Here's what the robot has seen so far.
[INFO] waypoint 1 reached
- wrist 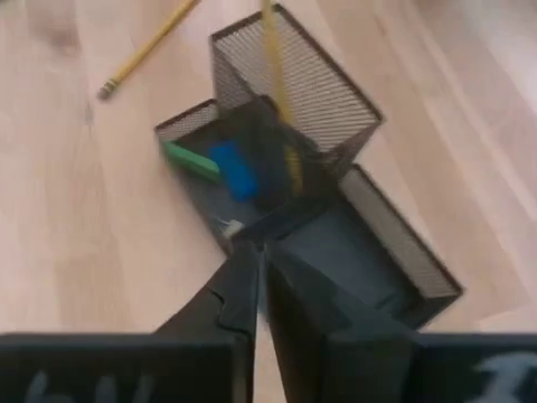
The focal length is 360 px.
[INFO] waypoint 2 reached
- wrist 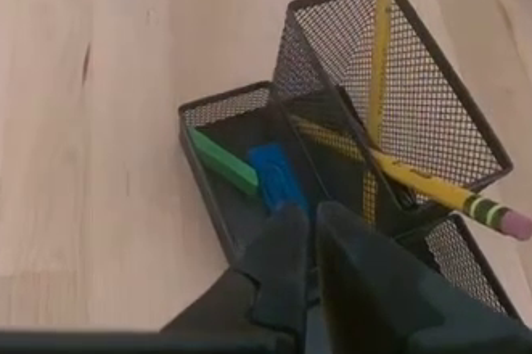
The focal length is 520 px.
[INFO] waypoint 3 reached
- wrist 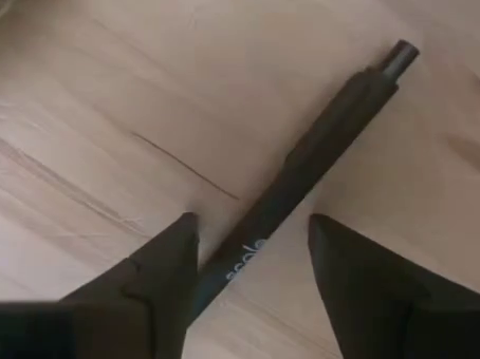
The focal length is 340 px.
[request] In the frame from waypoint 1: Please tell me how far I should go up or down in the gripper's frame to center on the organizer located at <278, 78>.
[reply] 1.9 inches up
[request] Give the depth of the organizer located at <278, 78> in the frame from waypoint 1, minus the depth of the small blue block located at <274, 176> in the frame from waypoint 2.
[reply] -2.1 inches
